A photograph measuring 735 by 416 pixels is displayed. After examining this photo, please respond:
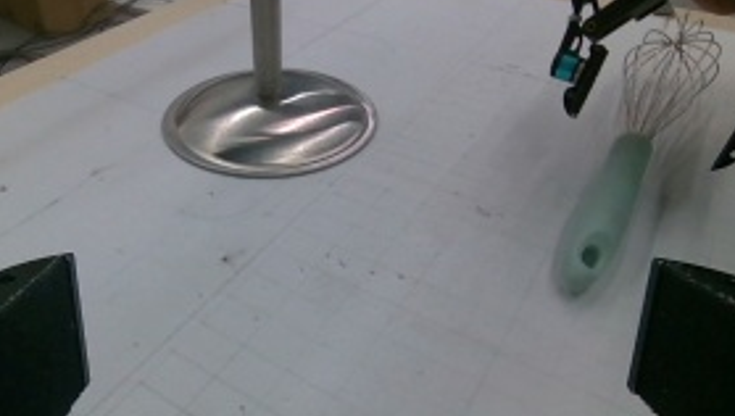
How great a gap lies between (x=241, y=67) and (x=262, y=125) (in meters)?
0.109

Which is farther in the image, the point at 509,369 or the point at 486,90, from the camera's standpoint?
the point at 486,90

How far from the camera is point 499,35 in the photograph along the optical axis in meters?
0.542

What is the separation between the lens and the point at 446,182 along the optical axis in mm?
355

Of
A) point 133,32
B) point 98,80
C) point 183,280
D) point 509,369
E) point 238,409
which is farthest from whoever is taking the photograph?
point 133,32

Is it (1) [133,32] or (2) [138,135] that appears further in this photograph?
(1) [133,32]

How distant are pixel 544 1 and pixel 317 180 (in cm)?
39.0

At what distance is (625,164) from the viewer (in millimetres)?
336

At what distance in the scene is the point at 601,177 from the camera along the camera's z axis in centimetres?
33.3

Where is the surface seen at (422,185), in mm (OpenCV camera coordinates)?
(32, -13, 352)

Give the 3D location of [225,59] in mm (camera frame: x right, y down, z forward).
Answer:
(-120, -125, 478)

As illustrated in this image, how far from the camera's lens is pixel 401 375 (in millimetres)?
241

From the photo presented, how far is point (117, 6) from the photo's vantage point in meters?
2.112

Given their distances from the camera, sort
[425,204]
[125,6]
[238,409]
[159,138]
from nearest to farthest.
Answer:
[238,409], [425,204], [159,138], [125,6]

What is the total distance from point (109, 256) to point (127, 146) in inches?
4.27

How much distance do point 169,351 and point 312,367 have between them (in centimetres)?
6.3

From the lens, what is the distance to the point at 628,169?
0.334 meters

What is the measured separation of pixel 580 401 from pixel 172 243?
20.8 cm

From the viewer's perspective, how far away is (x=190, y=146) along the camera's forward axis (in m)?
0.362

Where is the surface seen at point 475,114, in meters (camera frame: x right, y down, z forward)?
(0.075, -0.066, 0.423)

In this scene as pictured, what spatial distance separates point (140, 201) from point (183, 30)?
0.846 feet

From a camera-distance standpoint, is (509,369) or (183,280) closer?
(509,369)

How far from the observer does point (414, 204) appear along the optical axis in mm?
336
